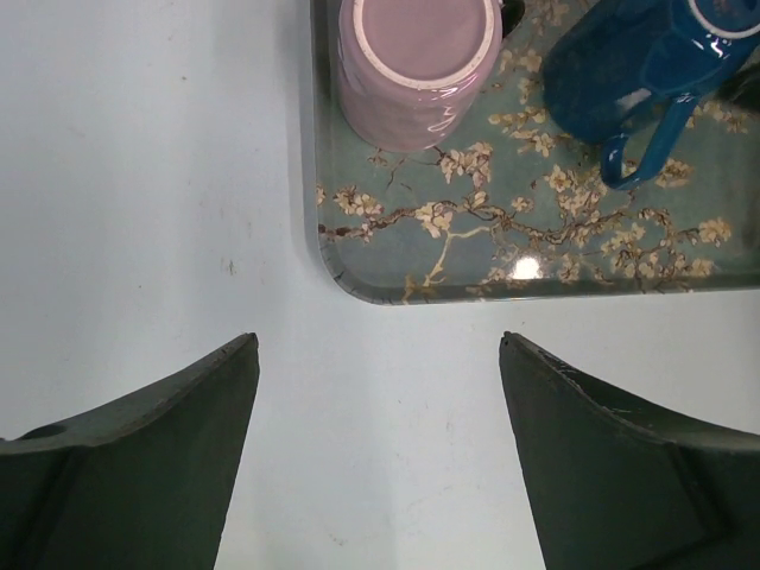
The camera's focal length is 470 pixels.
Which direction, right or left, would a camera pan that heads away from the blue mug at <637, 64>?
left
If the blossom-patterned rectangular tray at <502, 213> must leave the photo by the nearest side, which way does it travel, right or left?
right
